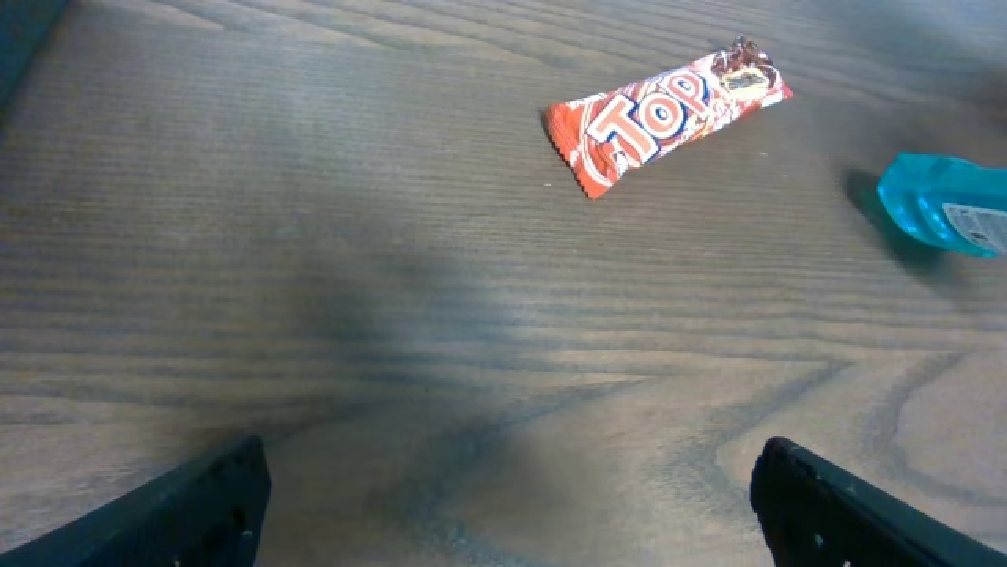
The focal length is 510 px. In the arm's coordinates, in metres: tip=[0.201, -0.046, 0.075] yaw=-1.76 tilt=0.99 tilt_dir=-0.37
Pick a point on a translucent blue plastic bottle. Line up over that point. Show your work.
Translucent blue plastic bottle: at (941, 194)
Going straight down, the gripper lands at: (434, 510)
Error right in the image ≈ 0.246 m
Error up in the image ≈ 0.152 m
Image right, in the arm's axes = (cos(yaw), sin(yaw)) = (cos(-1.76), sin(-1.76)) = (-0.188, -0.982)
Image up, in the arm's axes = (-sin(yaw), cos(yaw)) = (0.982, -0.188)
Move = error right × image right + error up × image up = 0.246 × (-0.188, -0.982) + 0.152 × (0.982, -0.188) = (0.103, -0.270) m
New position = tip + move = (0.201, -0.046) + (0.103, -0.270) = (0.304, -0.316) m
Distance to move = √(0.103² + (-0.270)²) = 0.289 m
Lined up to begin with (within 0.02 m)? 0.289 ≥ 0.02, so no
